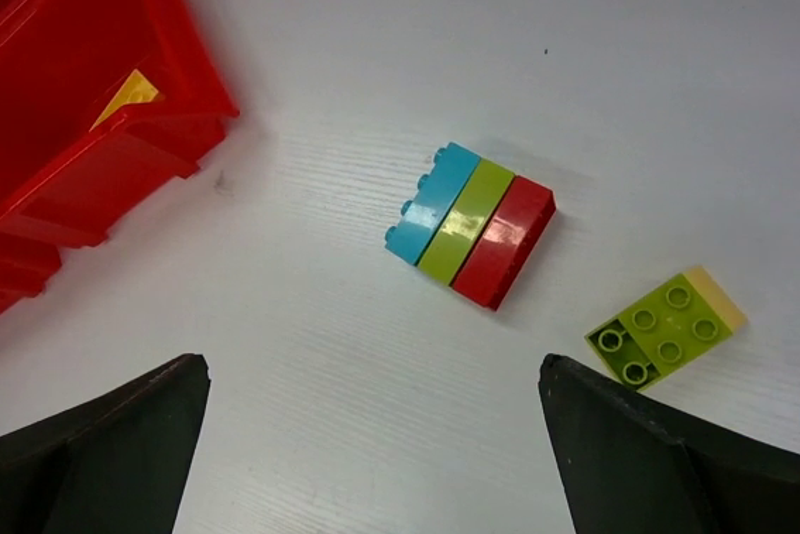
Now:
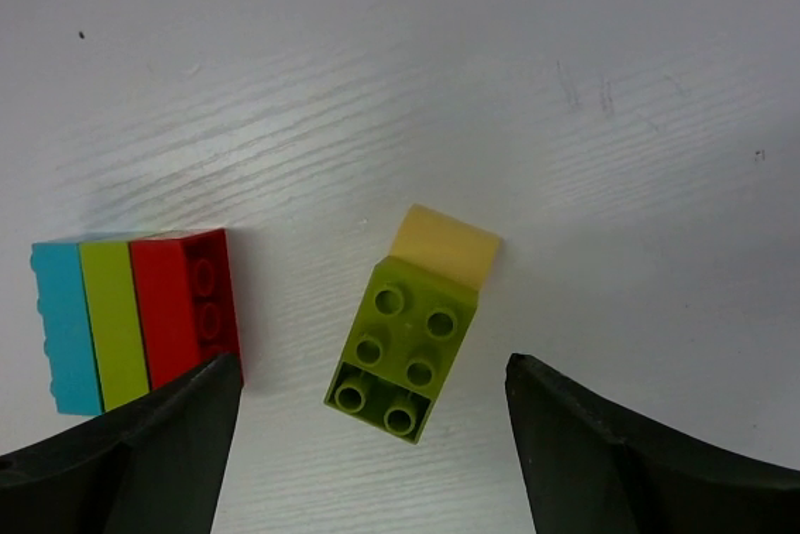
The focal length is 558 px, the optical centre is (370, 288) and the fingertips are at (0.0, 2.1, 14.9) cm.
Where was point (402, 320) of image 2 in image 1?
[680, 313]
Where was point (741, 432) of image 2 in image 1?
out of view
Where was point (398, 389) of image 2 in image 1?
[644, 355]
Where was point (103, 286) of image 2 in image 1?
[478, 192]
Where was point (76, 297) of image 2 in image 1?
[452, 191]
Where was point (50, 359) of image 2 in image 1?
[402, 216]
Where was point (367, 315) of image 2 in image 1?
[656, 297]
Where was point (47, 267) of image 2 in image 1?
[447, 160]
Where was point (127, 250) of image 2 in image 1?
[511, 179]
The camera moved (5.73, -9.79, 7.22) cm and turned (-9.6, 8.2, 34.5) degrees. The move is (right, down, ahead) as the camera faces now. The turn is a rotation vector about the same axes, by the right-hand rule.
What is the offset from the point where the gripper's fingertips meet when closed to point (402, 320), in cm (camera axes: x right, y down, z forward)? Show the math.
Same point in image 1: (680, 313)
Lens distortion: small
Corrected for the turn = (680, 313) rotated by (9.6, -8.2, -34.5) degrees = (530, 74)
Disparity in y = 74 - 320 = -246 px
Pixels from centre = 74 - 288 = -214 px
Depth = (focal length * move down - pixels from centre * move ahead) / disparity = (558 * (-9.79) - (-214) * 7.22) / (-246) = (-5462.82 - (-1545.08)) / (-246) = -3917.74 / (-246) = 15.9 cm
Right of the camera = (x - centre x) * depth / focal length = (402 - 370) * 15.9 / 558 = 0.9 cm
Down from the camera = (y - centre y) * depth / focal length = (320 - 288) * 15.9 / 558 = 0.9 cm
Offset = (right, down, depth) - fingertips = (0.9, 0.9, 15.9) - (0.0, 2.1, 14.9) = (0.9, -1.2, 1.0) cm
Between the fingers? no
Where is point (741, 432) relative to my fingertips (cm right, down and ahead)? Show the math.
Same point in image 1: out of view, so can't triangulate
Estimated depth ≈ 18.3 cm
Right of the camera ≈ 12.4 cm
Down from the camera ≈ 4.8 cm
Offset = (right, down, depth) - fingertips = (12.4, 4.8, 18.3) - (0.0, 2.1, 14.9) = (12.4, 2.7, 3.4) cm
Between the fingers? no
